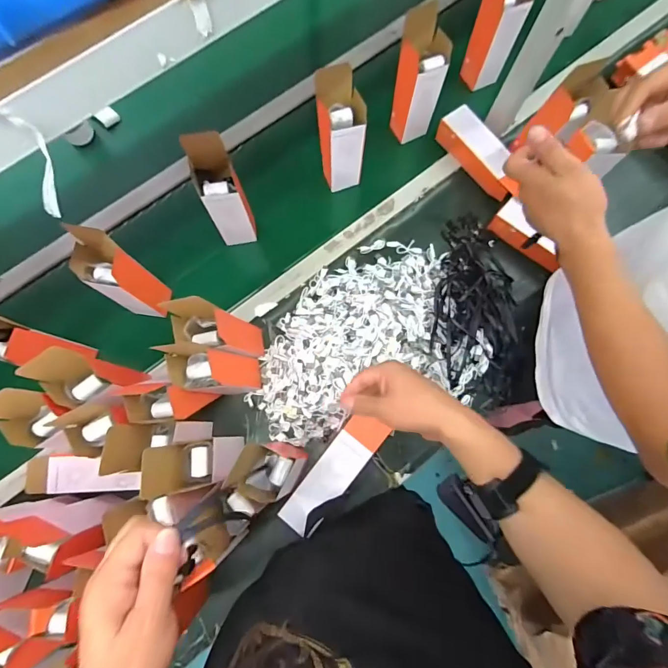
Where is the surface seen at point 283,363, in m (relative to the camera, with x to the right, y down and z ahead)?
(-0.094, 0.055, 0.718)

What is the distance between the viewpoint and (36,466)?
2.324 ft

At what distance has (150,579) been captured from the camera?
27.7 centimetres

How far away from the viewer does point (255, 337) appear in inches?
29.17

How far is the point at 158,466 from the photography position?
19.67 inches

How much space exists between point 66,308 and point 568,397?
911 millimetres

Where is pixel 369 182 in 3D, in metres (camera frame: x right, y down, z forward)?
(0.084, -0.365, 0.936)

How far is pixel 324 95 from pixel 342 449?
0.579 m

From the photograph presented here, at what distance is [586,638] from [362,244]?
664mm

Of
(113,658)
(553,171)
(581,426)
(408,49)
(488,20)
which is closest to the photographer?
(113,658)

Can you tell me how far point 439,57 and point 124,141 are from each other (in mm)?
698

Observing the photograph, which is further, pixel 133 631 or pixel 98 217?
pixel 98 217

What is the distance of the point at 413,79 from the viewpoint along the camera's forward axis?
69.2 cm

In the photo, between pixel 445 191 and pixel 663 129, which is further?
pixel 445 191

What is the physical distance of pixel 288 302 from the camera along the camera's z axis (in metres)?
0.773

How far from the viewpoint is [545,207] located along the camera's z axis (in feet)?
1.452

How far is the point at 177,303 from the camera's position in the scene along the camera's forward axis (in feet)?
1.673

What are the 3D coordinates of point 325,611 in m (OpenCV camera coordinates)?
(-0.007, 0.237, 0.332)

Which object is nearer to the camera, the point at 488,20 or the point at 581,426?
the point at 581,426

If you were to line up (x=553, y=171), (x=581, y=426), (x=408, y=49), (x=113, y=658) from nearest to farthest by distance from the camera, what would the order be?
(x=113, y=658), (x=553, y=171), (x=581, y=426), (x=408, y=49)

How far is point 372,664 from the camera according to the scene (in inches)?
10.98

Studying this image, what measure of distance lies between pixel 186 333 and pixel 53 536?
0.321 meters

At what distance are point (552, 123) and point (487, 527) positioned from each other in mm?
640
